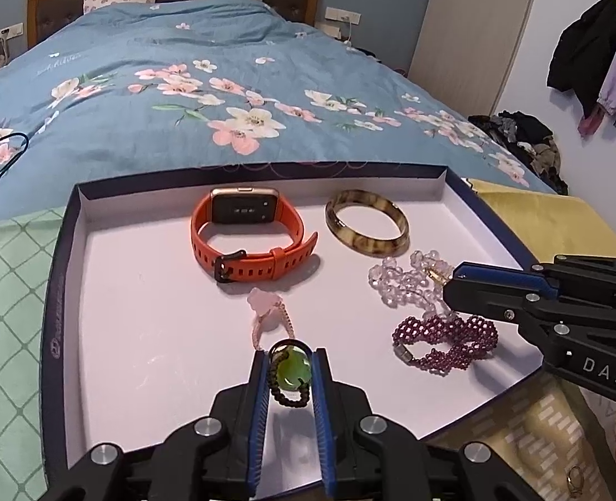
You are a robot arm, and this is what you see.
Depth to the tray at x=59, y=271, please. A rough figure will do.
13 cm
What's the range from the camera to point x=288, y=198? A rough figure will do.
24 cm
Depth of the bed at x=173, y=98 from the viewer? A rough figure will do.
47 cm
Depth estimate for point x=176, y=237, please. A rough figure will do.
20 cm
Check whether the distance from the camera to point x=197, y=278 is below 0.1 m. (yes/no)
No
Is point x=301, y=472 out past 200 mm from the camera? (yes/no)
No
